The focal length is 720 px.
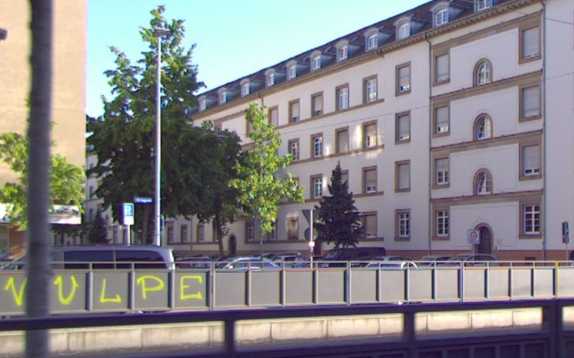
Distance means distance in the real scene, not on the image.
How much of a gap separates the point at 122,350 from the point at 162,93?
100 feet

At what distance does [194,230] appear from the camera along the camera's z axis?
77.0 m

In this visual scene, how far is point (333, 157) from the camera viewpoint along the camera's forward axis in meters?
55.5

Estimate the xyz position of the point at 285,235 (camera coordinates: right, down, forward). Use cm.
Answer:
(5, 453, 6091)

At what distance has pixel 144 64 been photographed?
134 ft

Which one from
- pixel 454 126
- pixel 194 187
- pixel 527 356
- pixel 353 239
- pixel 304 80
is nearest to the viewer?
pixel 527 356

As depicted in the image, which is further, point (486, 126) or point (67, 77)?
point (486, 126)

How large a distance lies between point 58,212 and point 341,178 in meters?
20.6

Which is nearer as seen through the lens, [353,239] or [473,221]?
[473,221]

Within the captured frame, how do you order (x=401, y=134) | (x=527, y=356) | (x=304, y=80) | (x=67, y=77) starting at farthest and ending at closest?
(x=304, y=80) → (x=401, y=134) → (x=67, y=77) → (x=527, y=356)

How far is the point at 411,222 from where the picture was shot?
46.8 metres

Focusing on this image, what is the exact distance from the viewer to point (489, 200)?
134ft

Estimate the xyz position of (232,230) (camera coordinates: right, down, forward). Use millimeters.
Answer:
(-4948, 4798, 69556)

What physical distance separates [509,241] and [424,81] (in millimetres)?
12345

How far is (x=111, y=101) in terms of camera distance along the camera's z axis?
40014 mm

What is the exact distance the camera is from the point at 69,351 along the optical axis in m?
10.4

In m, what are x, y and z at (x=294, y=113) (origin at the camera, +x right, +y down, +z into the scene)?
(0.79, -5.17, 61.48)

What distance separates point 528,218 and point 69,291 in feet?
100

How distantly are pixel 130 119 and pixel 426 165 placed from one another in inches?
725

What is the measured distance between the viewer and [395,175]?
160ft

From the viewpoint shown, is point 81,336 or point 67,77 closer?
point 81,336

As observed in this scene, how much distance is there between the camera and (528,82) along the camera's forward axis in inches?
1536

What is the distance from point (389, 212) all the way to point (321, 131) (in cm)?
1093
